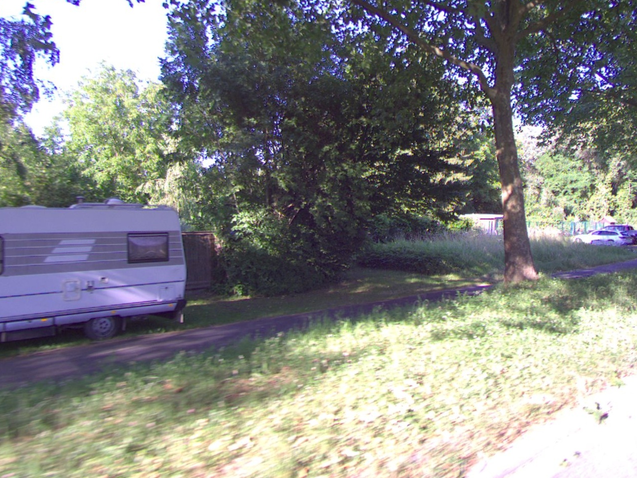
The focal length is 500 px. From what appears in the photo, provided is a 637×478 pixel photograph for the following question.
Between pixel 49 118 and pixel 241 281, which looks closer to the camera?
pixel 241 281

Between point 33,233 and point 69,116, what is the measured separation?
1669 inches

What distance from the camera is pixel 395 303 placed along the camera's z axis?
14.3m

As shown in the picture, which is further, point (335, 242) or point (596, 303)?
point (335, 242)

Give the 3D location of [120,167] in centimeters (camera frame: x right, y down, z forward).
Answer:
(-1866, -644, 4663)

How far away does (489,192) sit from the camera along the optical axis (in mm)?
61106

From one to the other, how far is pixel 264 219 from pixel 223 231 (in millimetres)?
1707

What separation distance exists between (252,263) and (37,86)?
8.22 metres

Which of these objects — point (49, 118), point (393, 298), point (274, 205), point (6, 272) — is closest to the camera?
point (6, 272)

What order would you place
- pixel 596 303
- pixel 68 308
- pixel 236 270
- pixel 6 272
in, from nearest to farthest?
pixel 596 303 < pixel 6 272 < pixel 68 308 < pixel 236 270

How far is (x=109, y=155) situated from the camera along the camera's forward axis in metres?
49.4

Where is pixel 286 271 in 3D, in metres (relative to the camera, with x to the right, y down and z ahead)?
(-1.12, 1.08, 17.37)

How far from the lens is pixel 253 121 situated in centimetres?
1819

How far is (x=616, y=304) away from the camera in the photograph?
7.52 meters

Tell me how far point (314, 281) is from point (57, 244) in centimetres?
986

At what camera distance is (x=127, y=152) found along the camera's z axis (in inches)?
1842

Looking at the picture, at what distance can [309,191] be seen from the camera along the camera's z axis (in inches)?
647

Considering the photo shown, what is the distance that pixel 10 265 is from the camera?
9079 millimetres

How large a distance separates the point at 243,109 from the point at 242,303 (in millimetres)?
6389

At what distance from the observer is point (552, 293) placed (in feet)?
29.6

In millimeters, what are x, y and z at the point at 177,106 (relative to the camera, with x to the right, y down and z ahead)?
(-5430, -4906, 18862)

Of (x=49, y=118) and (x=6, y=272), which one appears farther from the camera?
(x=49, y=118)

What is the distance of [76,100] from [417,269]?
1629 inches
